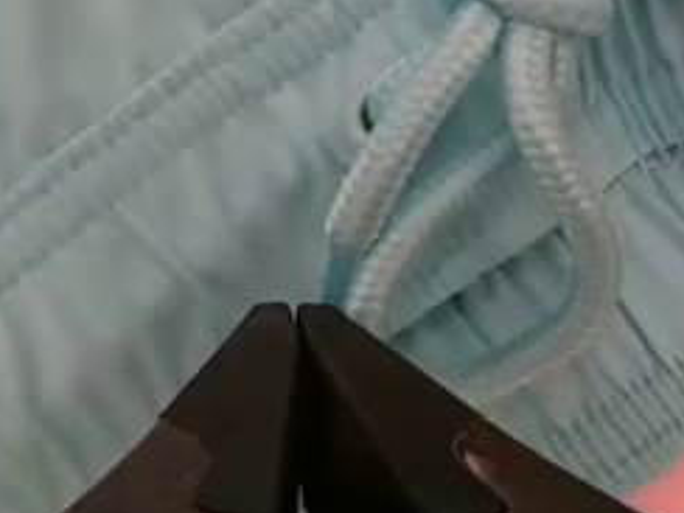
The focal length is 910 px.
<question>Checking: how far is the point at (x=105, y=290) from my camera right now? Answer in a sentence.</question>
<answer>I'd say 11.9 cm.</answer>
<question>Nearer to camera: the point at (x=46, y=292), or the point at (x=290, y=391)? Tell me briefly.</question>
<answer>Looks like the point at (x=290, y=391).</answer>
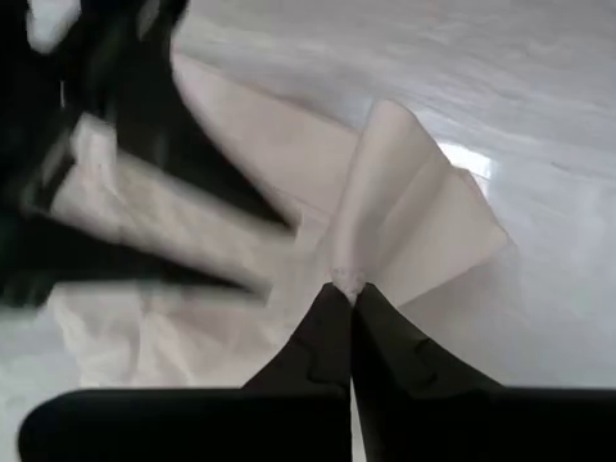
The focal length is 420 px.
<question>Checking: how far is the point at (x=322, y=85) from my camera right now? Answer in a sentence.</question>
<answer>I'd say 21.6 cm.</answer>
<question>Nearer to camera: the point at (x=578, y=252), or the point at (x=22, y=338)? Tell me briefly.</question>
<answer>Looks like the point at (x=578, y=252).</answer>
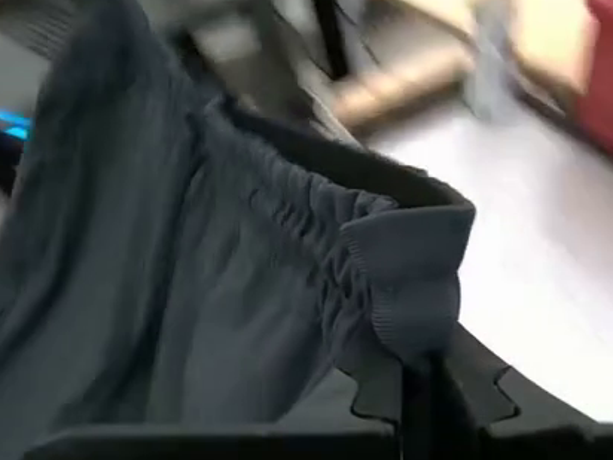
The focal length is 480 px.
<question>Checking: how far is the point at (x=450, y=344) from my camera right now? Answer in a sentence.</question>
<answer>I'd say 7.9 cm.</answer>
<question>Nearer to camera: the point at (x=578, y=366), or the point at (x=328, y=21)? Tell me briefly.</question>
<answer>Looks like the point at (x=578, y=366).</answer>
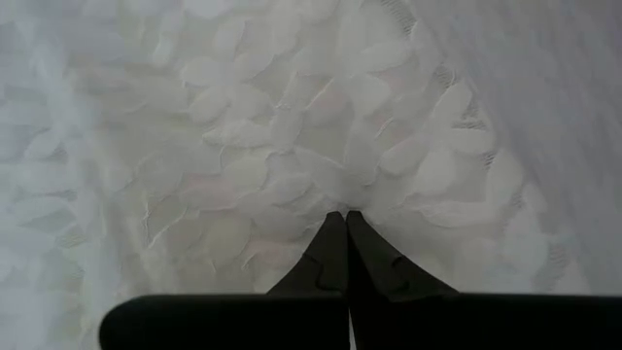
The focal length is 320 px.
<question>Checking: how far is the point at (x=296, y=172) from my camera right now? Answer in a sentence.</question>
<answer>I'd say 10.3 cm.</answer>
